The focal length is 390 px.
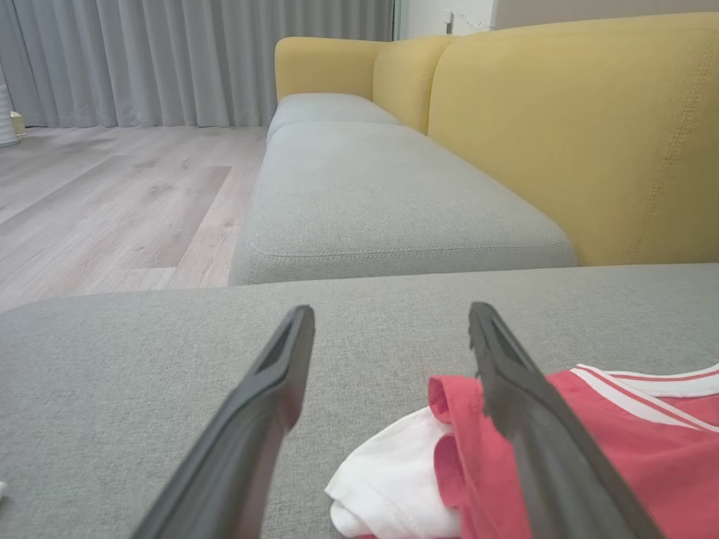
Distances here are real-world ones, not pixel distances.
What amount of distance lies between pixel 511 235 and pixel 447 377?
48.4 cm

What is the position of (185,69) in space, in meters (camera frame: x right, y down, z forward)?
(-1.397, -1.618, 3.288)

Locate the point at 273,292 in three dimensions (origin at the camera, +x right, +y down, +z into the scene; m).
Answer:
(-0.086, 0.024, 0.406)

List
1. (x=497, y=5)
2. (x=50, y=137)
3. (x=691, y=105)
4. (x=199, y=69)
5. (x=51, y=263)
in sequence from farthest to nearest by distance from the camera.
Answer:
(x=199, y=69) > (x=50, y=137) > (x=497, y=5) > (x=51, y=263) > (x=691, y=105)

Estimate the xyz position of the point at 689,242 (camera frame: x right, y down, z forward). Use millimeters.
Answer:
(522, -43, 574)

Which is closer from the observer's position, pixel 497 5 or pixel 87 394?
pixel 87 394

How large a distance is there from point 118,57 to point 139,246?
8.820ft

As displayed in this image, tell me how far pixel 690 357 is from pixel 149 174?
7.659 feet

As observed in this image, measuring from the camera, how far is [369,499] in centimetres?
17.3

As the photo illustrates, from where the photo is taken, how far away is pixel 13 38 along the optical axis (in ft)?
9.916

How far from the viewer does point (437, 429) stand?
19.1cm

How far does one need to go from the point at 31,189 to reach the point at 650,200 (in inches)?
91.94

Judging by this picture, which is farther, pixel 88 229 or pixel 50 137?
pixel 50 137

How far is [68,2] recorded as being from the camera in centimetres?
299.3

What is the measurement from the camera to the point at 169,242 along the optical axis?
1384mm

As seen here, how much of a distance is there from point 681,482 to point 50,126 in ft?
14.152

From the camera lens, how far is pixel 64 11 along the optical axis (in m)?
3.007

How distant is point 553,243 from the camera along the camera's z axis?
0.628 meters

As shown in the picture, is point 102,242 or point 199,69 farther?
point 199,69

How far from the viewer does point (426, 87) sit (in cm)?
155.2

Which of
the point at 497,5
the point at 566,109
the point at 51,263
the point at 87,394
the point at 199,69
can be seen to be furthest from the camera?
the point at 199,69

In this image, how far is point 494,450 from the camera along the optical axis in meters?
0.155

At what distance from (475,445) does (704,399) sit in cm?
20.7
